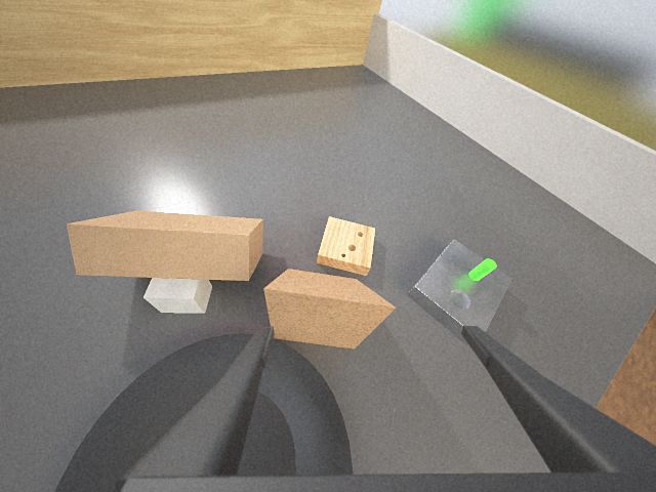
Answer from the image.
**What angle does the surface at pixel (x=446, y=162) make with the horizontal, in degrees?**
0

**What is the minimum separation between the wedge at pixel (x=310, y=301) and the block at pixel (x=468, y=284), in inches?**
2.7

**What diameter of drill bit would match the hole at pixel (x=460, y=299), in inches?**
1.0

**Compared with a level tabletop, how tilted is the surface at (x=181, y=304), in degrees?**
90

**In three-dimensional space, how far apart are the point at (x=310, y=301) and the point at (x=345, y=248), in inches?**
6.2

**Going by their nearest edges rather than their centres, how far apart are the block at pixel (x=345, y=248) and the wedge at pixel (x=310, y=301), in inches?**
0.3

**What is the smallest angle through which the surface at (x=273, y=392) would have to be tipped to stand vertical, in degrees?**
69

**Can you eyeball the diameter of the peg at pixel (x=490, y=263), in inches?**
0.6

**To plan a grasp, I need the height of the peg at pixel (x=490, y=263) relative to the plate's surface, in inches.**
1.2

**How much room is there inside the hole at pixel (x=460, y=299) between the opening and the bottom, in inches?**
0.3

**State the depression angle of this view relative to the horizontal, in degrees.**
54

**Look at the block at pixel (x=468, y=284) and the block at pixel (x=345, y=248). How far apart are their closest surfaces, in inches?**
2.3

